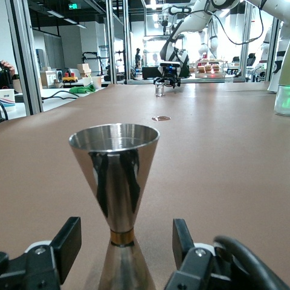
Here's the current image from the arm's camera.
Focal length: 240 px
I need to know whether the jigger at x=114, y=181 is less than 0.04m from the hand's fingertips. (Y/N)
N
